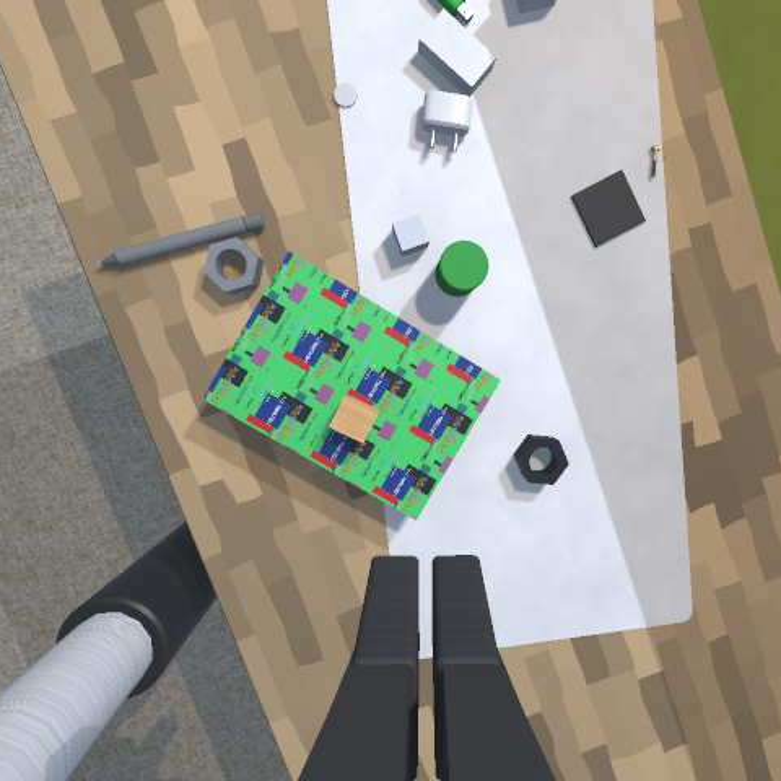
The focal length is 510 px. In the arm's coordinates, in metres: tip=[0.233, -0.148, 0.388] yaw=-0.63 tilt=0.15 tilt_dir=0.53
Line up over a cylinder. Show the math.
Cylinder: pixel (461, 269)
Where the gripper would land: (401, 412)
Offset right in the image ≈ 0.046 m
Offset up in the image ≈ 0.112 m
Image right, in the arm's axes = (cos(yaw), sin(yaw)) = (cos(-0.63), sin(-0.63)) = (0.808, -0.589)
Image up, in the arm's axes = (-sin(yaw), cos(yaw)) = (0.589, 0.808)
Move = offset right × image right + offset up × image up = 0.046 × (0.808, -0.589) + 0.112 × (0.589, 0.808) = (0.103, 0.063) m
Target = tip + move = (0.233, -0.148) + (0.103, 0.063) = (0.336, -0.085) m
Distance to move = √(0.103² + 0.063²) = 0.121 m
Lined up to begin with (within 0.02 m)? 0.121 ≥ 0.02, so no
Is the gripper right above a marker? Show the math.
Marker: pixel (184, 239)
Where the gripper would land: (401, 412)
Offset right in the image ≈ -0.172 m
Offset up in the image ≈ 0.139 m
Image right, in the arm's axes = (cos(yaw), sin(yaw)) = (cos(-0.63), sin(-0.63)) = (0.808, -0.589)
Image up, in the arm's axes = (-sin(yaw), cos(yaw)) = (0.589, 0.808)
Move = offset right × image right + offset up × image up = -0.172 × (0.808, -0.589) + 0.139 × (0.589, 0.808) = (-0.057, 0.214) m
Target = tip + move = (0.233, -0.148) + (-0.057, 0.214) = (0.176, 0.066) m
Distance to move = √((-0.057)² + 0.214²) = 0.221 m
Lined up (within 0.02 m)? 0.221 ≥ 0.02, so no
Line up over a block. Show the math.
Block: pixel (353, 418)
Where the gripper would land: (401, 412)
Offset right in the image ≈ -0.037 m
Offset up in the image ≈ -0.002 m
Image right, in the arm's axes = (cos(yaw), sin(yaw)) = (cos(-0.63), sin(-0.63)) = (0.808, -0.589)
Image up, in the arm's axes = (-sin(yaw), cos(yaw)) = (0.589, 0.808)
Move = offset right × image right + offset up × image up = -0.037 × (0.808, -0.589) + (-0.002) × (0.589, 0.808) = (-0.031, 0.020) m
Target = tip + move = (0.233, -0.148) + (-0.031, 0.020) = (0.202, -0.128) m
Distance to move = √((-0.031)² + 0.020²) = 0.037 m
Lined up to begin with (within 0.02 m)? 0.037 ≥ 0.02, so no
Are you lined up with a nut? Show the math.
Nut: pixel (550, 469)
Where the gripper would land: (401, 412)
Offset right in the image ≈ 0.129 m
Offset up in the image ≈ -0.055 m
Image right, in the arm's axes = (cos(yaw), sin(yaw)) = (cos(-0.63), sin(-0.63)) = (0.808, -0.589)
Image up, in the arm's axes = (-sin(yaw), cos(yaw)) = (0.589, 0.808)
Move = offset right × image right + offset up × image up = 0.129 × (0.808, -0.589) + (-0.055) × (0.589, 0.808) = (0.072, -0.120) m
Target = tip + move = (0.233, -0.148) + (0.072, -0.120) = (0.305, -0.268) m
Distance to move = √(0.072² + (-0.120)²) = 0.140 m
Lined up (within 0.02 m)? 0.140 ≥ 0.02, so no
